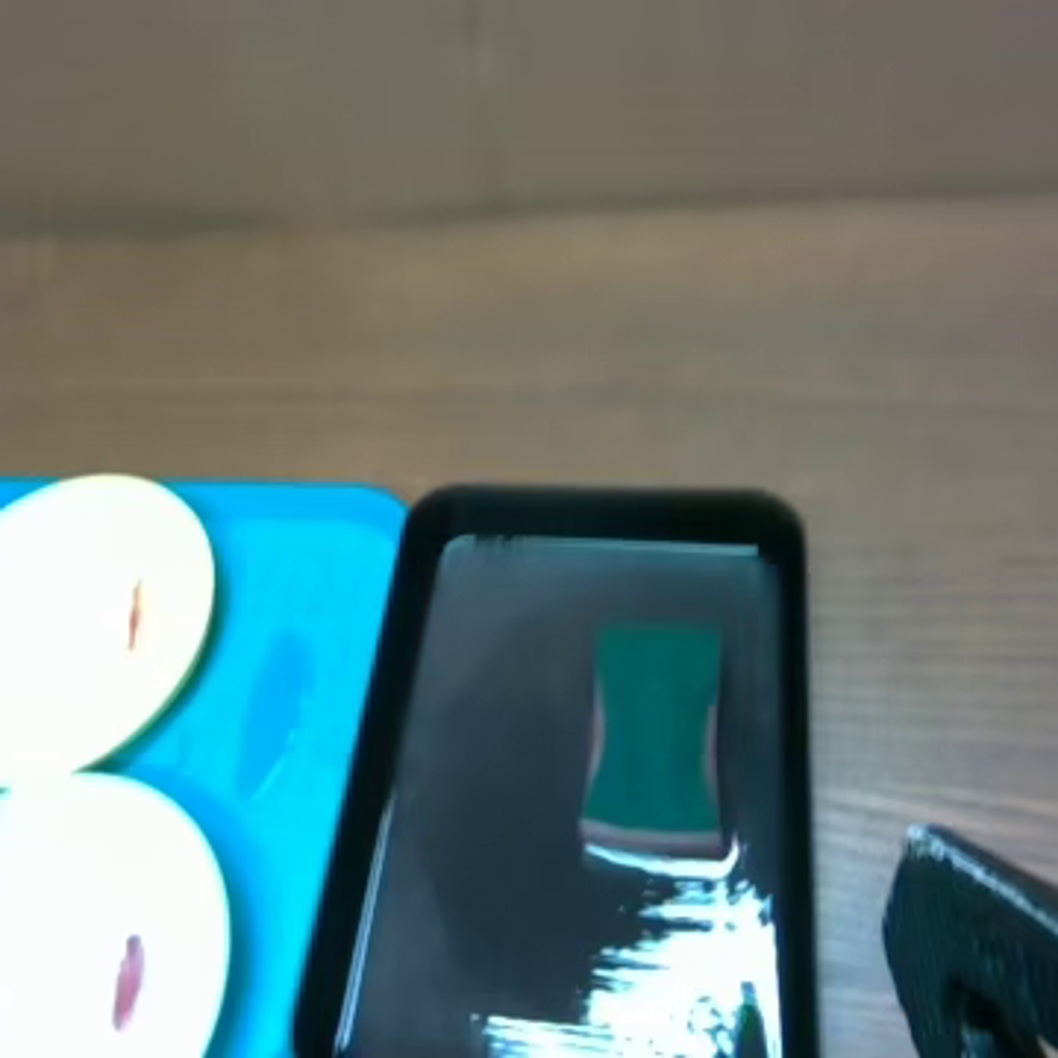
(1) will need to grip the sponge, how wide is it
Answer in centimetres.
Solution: 5
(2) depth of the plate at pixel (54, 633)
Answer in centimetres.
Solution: 52
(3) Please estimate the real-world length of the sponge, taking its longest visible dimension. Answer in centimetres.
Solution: 9
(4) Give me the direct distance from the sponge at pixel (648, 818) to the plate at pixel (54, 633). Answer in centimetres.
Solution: 33
